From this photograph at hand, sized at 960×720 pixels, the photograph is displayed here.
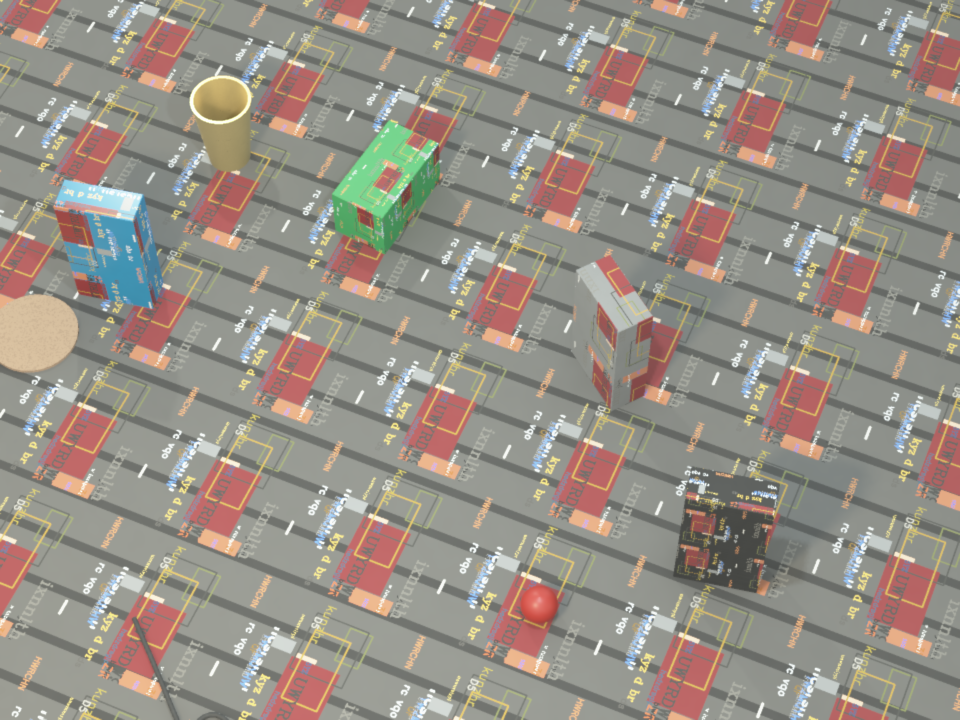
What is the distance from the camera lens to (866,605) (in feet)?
7.565

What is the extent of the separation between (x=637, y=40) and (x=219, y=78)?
52.9 centimetres

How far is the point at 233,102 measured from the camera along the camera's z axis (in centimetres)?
258.1

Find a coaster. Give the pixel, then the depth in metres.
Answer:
(36, 333), 2.486 metres

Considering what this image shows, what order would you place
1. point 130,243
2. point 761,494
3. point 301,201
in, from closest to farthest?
point 761,494 → point 130,243 → point 301,201

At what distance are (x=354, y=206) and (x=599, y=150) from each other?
32.3 centimetres

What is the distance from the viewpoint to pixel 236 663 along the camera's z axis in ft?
7.461

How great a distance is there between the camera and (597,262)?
2.342m

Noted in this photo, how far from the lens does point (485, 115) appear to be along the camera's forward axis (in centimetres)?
265.5

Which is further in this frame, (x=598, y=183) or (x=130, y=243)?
(x=598, y=183)

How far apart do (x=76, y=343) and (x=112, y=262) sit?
11.0 cm

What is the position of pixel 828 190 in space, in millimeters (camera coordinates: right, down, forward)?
(412, -201, 2593)

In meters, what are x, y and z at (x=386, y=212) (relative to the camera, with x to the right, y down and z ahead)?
(-0.106, -0.168, 2.490)

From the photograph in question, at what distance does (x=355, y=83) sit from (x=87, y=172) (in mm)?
343

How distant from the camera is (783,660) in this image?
227.3 cm

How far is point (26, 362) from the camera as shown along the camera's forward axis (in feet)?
8.090

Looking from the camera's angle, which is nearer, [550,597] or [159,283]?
[550,597]

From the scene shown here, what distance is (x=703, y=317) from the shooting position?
8.197ft
